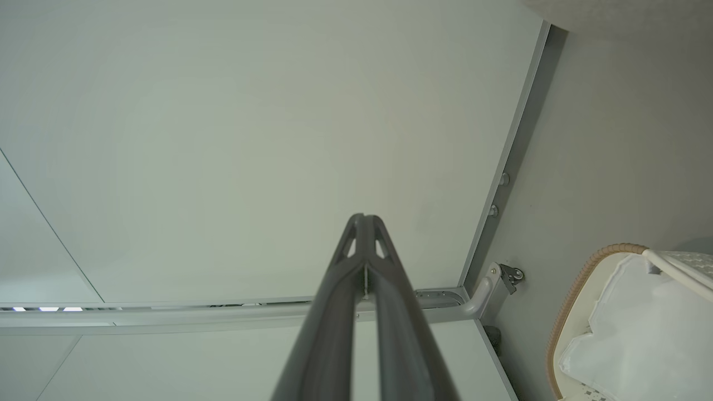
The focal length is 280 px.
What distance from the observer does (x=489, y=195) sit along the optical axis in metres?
0.727

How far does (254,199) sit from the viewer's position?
666 millimetres

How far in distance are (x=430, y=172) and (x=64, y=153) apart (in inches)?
31.79

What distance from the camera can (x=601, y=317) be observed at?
1.263 ft

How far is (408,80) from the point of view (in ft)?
1.832

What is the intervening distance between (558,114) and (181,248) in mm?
955

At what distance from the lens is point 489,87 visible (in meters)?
0.574

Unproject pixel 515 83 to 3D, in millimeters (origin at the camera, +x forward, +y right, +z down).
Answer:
(573, 338, -249)

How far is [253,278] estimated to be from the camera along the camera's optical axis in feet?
2.610

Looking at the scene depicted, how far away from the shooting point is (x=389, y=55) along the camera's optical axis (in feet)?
1.743

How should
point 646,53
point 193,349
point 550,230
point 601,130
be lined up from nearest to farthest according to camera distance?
1. point 646,53
2. point 601,130
3. point 550,230
4. point 193,349

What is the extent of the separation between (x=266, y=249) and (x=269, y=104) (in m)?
0.389

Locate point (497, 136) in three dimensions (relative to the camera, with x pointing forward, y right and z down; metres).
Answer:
(0.636, 0.329, -0.149)

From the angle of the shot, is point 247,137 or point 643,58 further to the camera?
point 247,137

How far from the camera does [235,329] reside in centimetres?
73.9

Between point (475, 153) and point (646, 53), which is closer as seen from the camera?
point (646, 53)

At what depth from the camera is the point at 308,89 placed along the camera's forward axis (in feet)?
1.817

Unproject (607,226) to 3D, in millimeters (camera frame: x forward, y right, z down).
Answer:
(477, 451, 46)

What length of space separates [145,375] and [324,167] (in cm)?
65.7

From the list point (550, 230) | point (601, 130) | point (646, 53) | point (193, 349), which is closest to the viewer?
point (646, 53)

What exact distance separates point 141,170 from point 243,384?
54.0 centimetres

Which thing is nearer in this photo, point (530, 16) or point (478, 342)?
point (530, 16)

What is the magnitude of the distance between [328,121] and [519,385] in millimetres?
846
